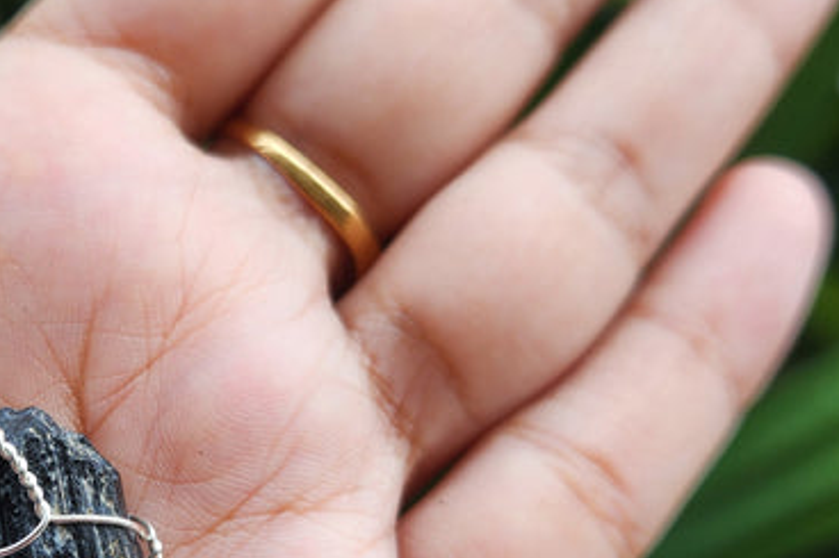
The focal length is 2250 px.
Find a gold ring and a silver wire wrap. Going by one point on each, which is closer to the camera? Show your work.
Gold ring: at (313, 190), depth ≈ 22.9 cm
Silver wire wrap: at (39, 504), depth ≈ 20.3 cm
Depths: 20.3 < 22.9
Answer: silver wire wrap
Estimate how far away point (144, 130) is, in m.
0.22
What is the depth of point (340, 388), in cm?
21.7
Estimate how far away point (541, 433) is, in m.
0.22
